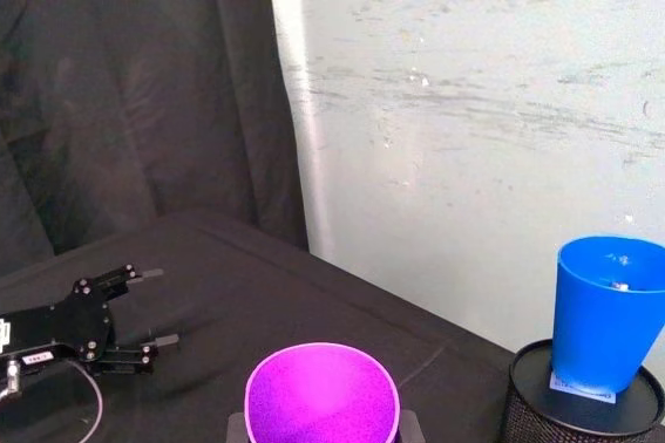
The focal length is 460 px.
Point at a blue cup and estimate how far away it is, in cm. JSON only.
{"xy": [609, 321], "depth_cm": 24.5}
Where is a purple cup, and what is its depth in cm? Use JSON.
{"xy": [321, 401], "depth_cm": 17.4}
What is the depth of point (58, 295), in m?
0.657
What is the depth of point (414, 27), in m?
0.691
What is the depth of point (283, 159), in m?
0.942
